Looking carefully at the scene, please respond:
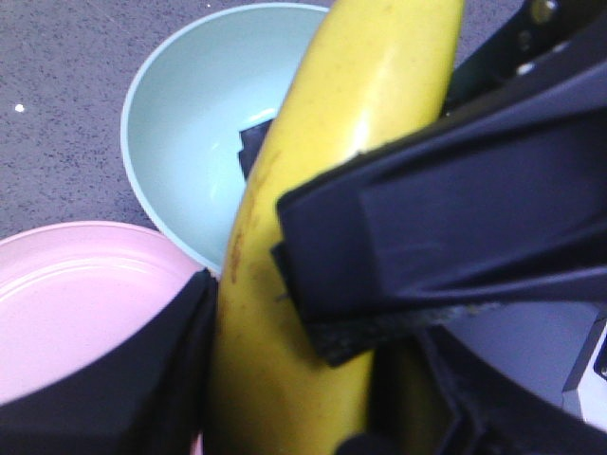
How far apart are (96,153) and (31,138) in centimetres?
4.7

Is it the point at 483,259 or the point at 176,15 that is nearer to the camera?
the point at 483,259

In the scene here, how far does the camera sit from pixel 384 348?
0.104m

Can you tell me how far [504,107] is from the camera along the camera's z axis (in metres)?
0.061

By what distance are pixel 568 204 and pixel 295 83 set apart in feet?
0.210

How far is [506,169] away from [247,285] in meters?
0.055

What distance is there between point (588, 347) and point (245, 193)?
1.048 ft

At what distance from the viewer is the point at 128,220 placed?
32.0cm

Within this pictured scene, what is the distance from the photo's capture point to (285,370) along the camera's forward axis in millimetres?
92

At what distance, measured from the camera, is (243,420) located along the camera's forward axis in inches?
3.81

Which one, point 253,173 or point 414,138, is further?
point 253,173

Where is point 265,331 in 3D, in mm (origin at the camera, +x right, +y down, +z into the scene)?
(-8, 25, 93)

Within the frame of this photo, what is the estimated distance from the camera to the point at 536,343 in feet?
1.057

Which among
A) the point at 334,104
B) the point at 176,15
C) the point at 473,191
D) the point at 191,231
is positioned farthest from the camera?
the point at 176,15

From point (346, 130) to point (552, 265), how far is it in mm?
46

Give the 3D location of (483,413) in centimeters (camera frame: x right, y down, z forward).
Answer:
(2.6, 3.0, 6.7)

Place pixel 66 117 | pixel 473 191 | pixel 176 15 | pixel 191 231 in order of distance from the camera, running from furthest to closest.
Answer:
pixel 176 15, pixel 66 117, pixel 191 231, pixel 473 191

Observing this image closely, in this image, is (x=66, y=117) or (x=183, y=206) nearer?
(x=183, y=206)

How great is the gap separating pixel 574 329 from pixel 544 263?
1.056ft

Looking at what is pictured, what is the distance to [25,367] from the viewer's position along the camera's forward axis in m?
0.265

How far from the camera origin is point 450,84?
144 millimetres

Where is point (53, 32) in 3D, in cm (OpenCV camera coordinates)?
(-20.9, -14.5, 39.1)

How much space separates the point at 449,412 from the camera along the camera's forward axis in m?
0.071
